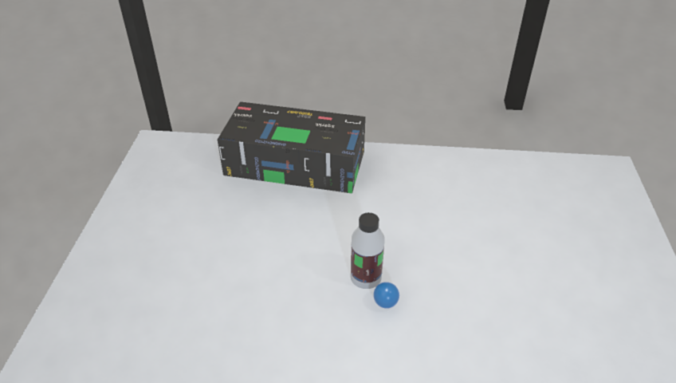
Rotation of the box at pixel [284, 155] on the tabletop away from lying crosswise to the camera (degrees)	12
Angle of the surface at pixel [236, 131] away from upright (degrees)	90
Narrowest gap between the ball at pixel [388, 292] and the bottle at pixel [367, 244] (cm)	1.5
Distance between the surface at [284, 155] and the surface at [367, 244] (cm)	28.6
